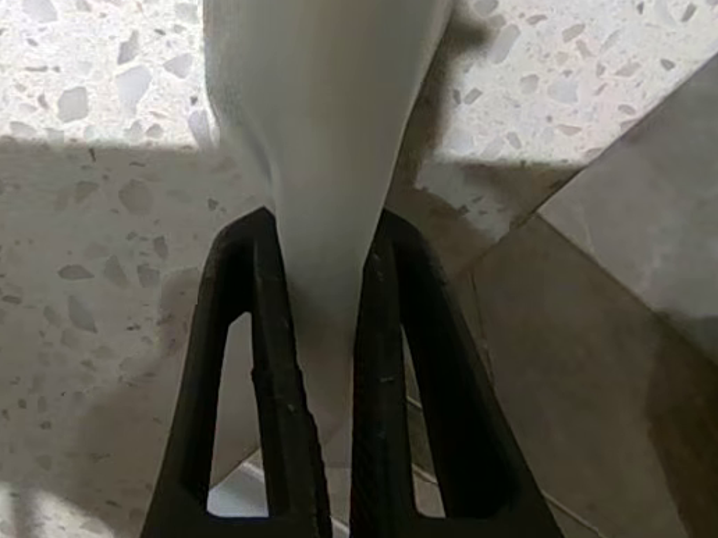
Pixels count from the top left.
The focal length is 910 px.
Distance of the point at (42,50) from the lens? approximately 12.8 cm
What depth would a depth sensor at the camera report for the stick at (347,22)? approximately 10.7 cm
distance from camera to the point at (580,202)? approximately 103.2 cm
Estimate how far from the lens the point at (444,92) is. approximately 13.3 cm
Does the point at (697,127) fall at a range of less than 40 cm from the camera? no
